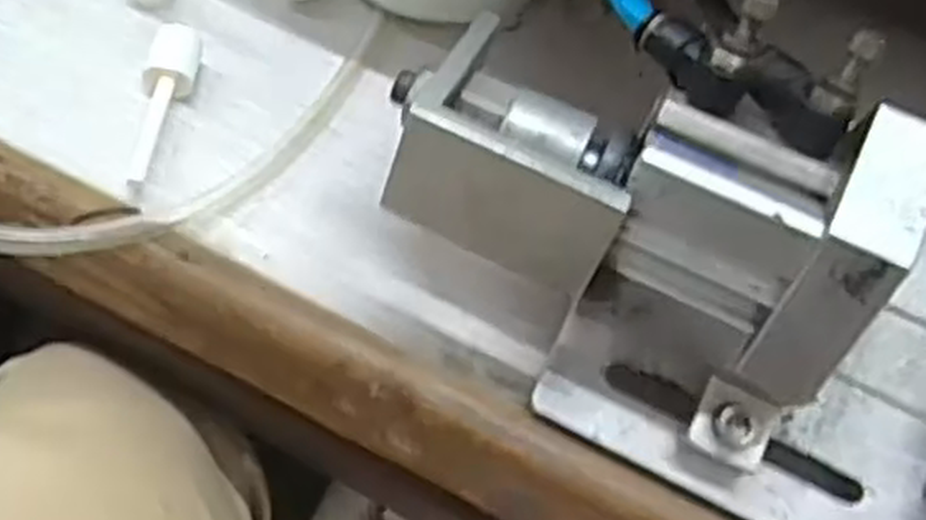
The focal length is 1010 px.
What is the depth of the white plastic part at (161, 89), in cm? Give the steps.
Edges: (179, 23), (142, 187)
Actual size ≈ 6.1 cm
Apparent size = √((179 − 142)² + (187 − 23)²) = 168 px
Distance from the camera = focal length × actual size / apparent size = 1010 × 6.1 / 168 = 36.7 cm
